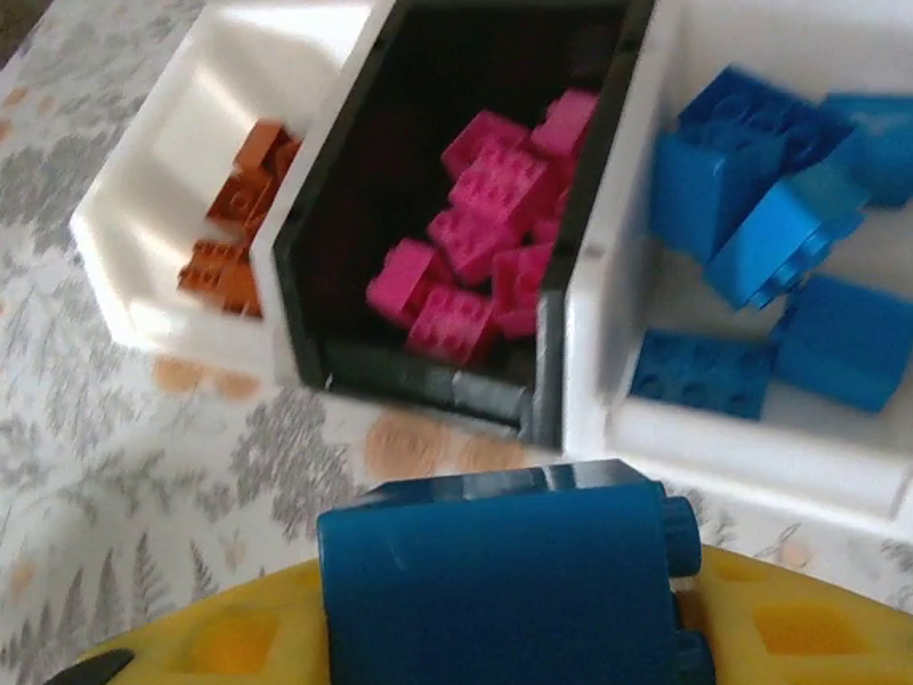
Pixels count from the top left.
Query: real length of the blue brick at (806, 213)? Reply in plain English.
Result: My estimate is 55 mm.
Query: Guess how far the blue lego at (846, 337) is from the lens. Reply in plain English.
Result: 210 mm from the camera.
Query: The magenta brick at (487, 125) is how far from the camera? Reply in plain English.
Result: Estimated at 306 mm.
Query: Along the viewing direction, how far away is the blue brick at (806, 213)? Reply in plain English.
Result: 189 mm or so.
